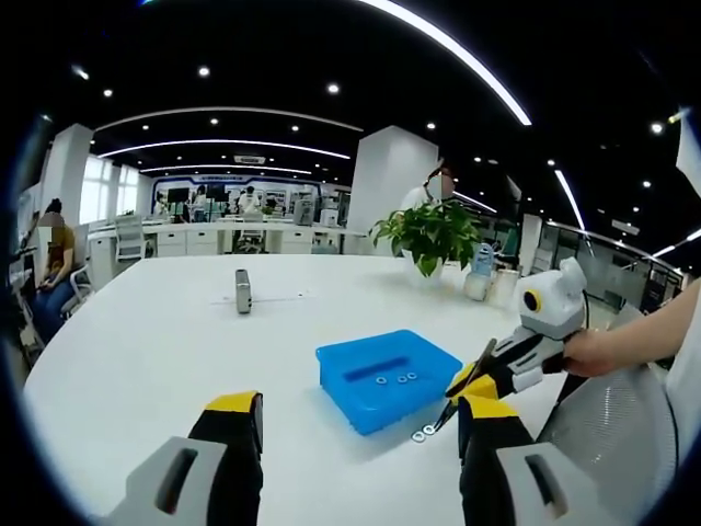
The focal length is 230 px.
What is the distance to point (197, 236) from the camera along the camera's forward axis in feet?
6.33

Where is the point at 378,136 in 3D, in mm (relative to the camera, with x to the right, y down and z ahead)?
(214, -2210, 2965)

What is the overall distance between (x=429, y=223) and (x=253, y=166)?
5.49 m

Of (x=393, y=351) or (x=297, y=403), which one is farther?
(x=393, y=351)

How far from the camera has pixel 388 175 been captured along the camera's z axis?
284.1cm

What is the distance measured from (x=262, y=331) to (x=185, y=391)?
19.5 centimetres

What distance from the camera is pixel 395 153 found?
2.79m

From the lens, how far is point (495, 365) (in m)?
0.21

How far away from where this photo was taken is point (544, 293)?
179 mm

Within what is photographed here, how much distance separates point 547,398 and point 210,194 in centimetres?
553.4

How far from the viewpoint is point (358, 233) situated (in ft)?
10.17

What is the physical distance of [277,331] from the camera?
0.40 metres

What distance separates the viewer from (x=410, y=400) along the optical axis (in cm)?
23.0

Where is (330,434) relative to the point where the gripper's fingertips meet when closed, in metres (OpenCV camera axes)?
(-0.040, 0.103, 0.093)

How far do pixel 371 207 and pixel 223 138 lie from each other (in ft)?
11.09

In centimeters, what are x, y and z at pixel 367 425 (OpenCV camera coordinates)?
(0.3, 14.5, 20.4)

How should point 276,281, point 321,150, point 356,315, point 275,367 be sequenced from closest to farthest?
1. point 275,367
2. point 356,315
3. point 276,281
4. point 321,150

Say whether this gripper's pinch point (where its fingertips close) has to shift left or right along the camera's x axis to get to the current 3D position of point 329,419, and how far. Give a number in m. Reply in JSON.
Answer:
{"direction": "left", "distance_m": 0.043}

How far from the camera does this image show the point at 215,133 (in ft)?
10.20

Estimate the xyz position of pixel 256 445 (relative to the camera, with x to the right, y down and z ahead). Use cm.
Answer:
(-4.2, 6.3, 6.7)

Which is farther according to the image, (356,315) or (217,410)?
(356,315)

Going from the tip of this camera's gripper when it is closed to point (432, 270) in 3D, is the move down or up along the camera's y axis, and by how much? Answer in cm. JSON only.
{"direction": "up", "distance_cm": 10.2}

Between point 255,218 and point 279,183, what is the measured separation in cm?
144.2

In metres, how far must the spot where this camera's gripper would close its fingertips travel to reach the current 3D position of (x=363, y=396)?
0.18

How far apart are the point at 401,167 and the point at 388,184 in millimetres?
350

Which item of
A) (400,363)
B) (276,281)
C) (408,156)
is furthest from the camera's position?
(408,156)

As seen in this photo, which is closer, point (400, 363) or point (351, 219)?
point (400, 363)
